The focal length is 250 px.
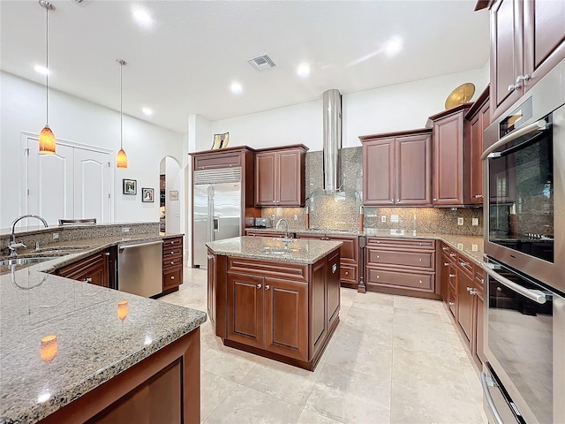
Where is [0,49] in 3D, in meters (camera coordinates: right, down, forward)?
(-3.79, -2.18, 3.42)

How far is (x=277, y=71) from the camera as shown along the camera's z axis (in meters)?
3.89

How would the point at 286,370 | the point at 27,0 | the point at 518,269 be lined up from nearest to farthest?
the point at 518,269, the point at 286,370, the point at 27,0

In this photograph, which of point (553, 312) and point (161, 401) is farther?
point (553, 312)

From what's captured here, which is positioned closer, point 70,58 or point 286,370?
point 286,370

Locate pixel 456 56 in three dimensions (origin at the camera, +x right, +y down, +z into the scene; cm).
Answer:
(240, -213, 350)

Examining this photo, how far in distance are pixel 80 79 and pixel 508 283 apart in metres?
5.90

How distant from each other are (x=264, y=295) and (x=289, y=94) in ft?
12.6

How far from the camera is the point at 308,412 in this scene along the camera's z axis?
1.61 metres

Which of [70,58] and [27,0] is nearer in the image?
[27,0]

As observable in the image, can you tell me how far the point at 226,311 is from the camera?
227 centimetres

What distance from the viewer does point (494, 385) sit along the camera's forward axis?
4.27 feet

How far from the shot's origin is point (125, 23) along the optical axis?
2934 mm

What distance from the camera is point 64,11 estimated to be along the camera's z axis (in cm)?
277

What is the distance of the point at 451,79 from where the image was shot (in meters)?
3.95

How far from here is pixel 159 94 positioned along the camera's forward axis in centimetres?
472

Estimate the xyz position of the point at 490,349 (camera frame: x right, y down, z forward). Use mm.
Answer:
(1171, 773, 1431)

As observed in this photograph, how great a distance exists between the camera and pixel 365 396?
176cm

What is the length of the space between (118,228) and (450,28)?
495 cm

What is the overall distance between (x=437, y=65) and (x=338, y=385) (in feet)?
14.1

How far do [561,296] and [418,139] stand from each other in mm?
3408

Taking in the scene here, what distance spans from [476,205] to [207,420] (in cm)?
360

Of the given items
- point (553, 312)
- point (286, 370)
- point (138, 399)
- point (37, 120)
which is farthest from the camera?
point (37, 120)
